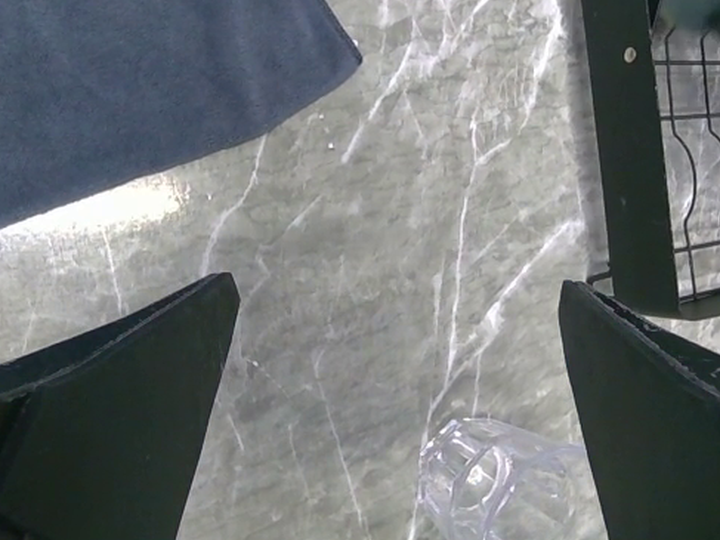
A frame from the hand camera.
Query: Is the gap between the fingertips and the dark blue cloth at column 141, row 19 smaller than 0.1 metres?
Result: no
